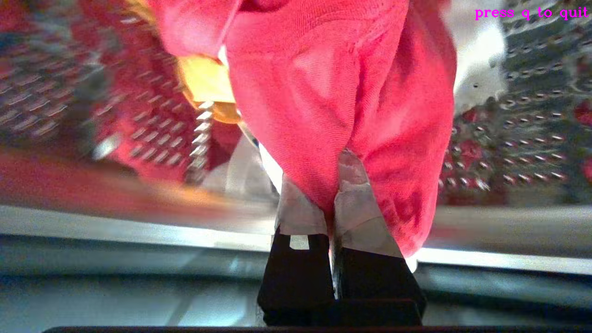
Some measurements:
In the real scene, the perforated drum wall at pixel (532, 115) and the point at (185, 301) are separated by 27.5 cm, point to point.
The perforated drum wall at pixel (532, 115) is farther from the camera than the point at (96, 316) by 4.5 cm.
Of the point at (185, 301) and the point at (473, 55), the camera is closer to the point at (185, 301).
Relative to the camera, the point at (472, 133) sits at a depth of 23.4 cm.
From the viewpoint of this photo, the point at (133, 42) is 24.8 cm away.
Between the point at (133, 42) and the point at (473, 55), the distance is 27.7 cm.
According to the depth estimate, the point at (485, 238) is 20.0 cm from the camera.
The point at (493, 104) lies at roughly 23.1 cm from the camera.
